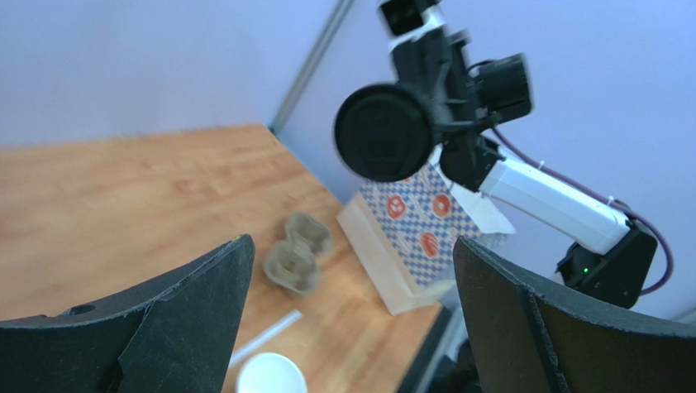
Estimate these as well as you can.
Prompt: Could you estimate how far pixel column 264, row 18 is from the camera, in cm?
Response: 76.9 cm

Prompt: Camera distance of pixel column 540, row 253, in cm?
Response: 82.0 cm

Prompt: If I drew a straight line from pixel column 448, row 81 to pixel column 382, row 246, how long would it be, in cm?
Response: 50.3 cm

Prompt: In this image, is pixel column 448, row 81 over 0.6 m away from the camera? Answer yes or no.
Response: no

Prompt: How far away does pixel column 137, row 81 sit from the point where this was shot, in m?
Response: 0.645 m

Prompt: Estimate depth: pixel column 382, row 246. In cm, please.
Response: 79.5 cm

